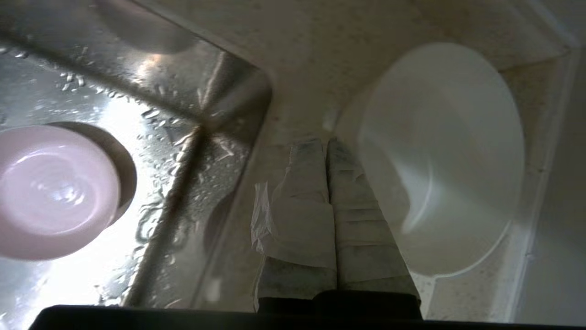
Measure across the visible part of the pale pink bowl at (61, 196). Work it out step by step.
True size ≈ 13.2 cm
Edges: (61, 127), (61, 257)
Apparent size = 257 − 127 = 130 px
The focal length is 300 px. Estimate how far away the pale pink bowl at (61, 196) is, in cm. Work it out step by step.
Distance = focal length × true size ÷ apparent size = 300 × 13.2 ÷ 130 = 30.5 cm
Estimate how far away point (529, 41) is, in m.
0.21
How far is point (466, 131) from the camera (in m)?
0.20
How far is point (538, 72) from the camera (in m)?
0.22
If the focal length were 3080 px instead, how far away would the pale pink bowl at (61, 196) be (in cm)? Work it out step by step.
Distance = focal length × true size ÷ apparent size = 3080 × 13.2 ÷ 130 = 312.7 cm
